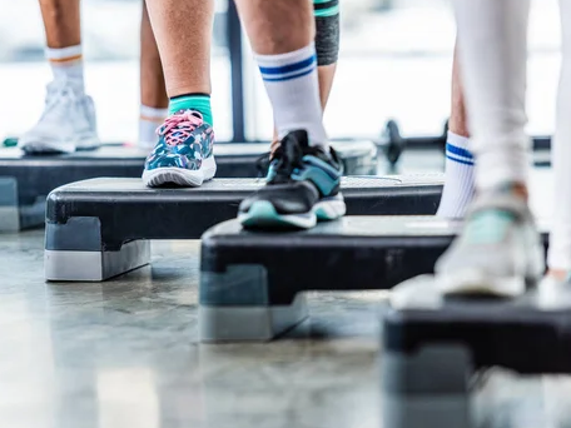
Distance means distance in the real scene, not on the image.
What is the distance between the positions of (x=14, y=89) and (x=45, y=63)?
22cm

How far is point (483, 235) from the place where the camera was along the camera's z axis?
215cm

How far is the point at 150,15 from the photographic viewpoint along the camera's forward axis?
152 inches

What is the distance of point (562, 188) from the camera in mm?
2405

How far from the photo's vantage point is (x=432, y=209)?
12.3 feet

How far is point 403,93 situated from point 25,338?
6.62m

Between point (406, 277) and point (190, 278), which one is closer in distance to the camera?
point (406, 277)

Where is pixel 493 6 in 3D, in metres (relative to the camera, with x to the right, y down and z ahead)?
(0.25, -0.25, 2.29)

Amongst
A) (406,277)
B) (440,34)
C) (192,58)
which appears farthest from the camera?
(440,34)

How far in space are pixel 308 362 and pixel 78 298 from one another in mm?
959

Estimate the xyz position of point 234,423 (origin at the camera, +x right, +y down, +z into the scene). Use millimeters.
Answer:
(-57, 235, 2157)

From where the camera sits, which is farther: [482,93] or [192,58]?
[192,58]

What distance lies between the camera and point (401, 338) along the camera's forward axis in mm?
1999

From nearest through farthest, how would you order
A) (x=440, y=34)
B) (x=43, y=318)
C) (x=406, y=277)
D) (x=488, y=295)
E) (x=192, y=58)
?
(x=488, y=295), (x=406, y=277), (x=43, y=318), (x=192, y=58), (x=440, y=34)

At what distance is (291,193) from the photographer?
2.82 m

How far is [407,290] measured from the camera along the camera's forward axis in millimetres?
2135

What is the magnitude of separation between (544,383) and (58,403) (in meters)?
0.60

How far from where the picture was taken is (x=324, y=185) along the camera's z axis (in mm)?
2988

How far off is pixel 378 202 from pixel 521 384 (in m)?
1.29

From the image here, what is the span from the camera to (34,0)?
31.8ft

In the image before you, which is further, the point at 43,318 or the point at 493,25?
the point at 43,318

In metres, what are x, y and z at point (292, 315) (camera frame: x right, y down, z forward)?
(0.01, 0.16, 2.94)

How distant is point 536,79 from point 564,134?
7.19 metres
